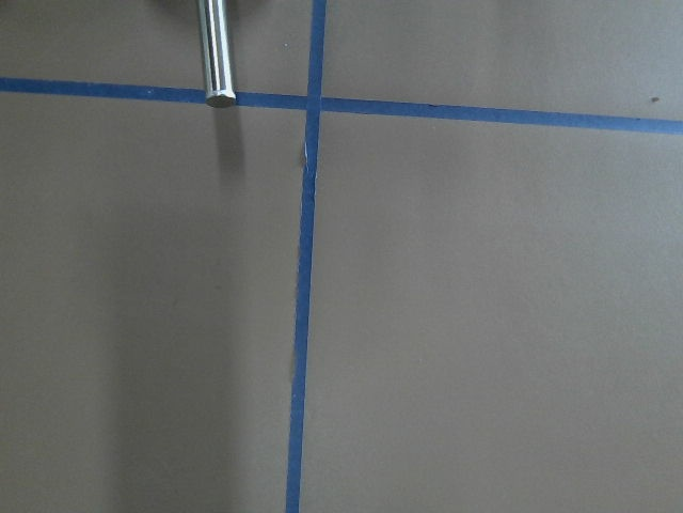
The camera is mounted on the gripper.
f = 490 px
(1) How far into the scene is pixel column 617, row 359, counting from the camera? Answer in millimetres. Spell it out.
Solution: three hundred seventy-six millimetres
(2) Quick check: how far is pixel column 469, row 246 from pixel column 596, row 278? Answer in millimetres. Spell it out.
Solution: one hundred one millimetres
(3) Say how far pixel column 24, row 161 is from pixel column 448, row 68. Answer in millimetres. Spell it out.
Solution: three hundred sixteen millimetres
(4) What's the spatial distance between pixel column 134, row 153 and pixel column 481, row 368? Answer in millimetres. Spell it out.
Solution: three hundred millimetres
